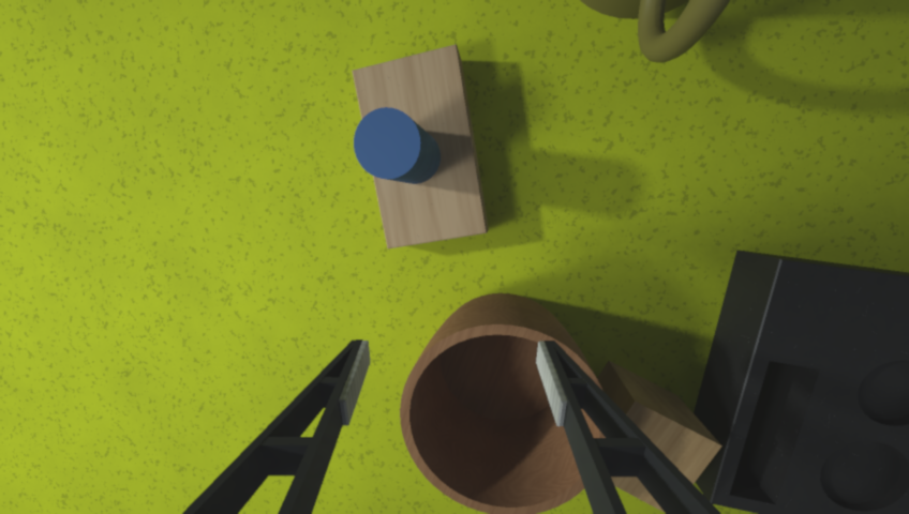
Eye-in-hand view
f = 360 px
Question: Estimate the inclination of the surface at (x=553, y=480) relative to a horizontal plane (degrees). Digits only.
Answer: 89

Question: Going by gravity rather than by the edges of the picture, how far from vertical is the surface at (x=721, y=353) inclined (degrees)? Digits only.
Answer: 0

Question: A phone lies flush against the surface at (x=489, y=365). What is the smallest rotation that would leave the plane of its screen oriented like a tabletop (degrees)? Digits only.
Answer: 0

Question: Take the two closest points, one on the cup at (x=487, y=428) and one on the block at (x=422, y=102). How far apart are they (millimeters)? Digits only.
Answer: 34

